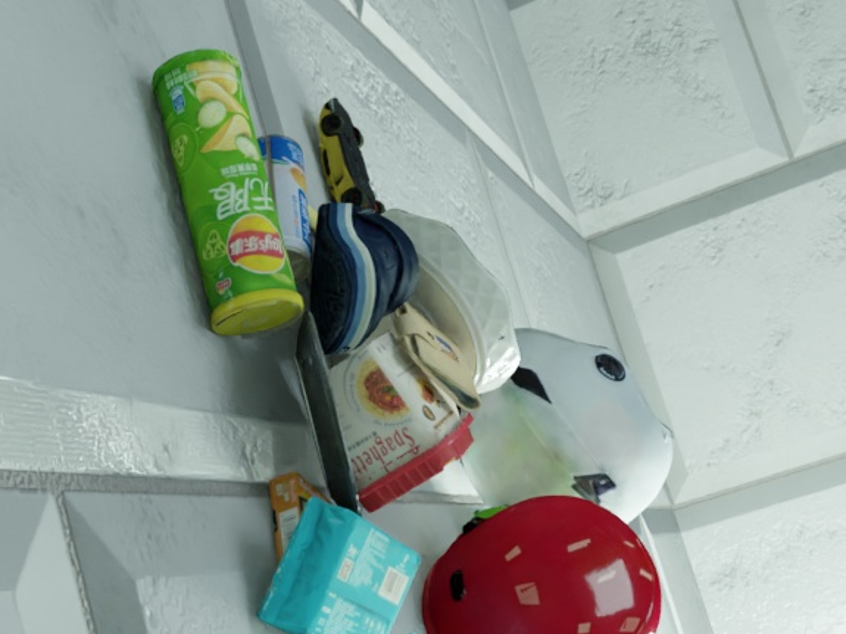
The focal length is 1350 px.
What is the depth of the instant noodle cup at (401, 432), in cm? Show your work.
Edge pixels: (349, 354), (433, 477)
Physical span parallel to the image plane ~ 12.9 cm
Apparent span = sqrt((433 - 349)**2 + (477 - 354)**2) = 149 px
Depth = focal length * physical span / apparent span = 1350 * 12.9 / 149 = 116.9 cm
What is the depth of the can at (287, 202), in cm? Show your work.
Edge pixels: (271, 135), (306, 283)
Physical span parallel to the image plane ~ 13.1 cm
Apparent span = sqrt((306 - 271)**2 + (283 - 135)**2) = 152 px
Depth = focal length * physical span / apparent span = 1350 * 13.1 / 152 = 116.3 cm
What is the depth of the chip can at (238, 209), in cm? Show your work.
Edge pixels: (192, 50), (261, 332)
Physical span parallel to the image plane ~ 22.2 cm
Apparent span = sqrt((261 - 192)**2 + (332 - 50)**2) = 290 px
Depth = focal length * physical span / apparent span = 1350 * 22.2 / 290 = 103.3 cm
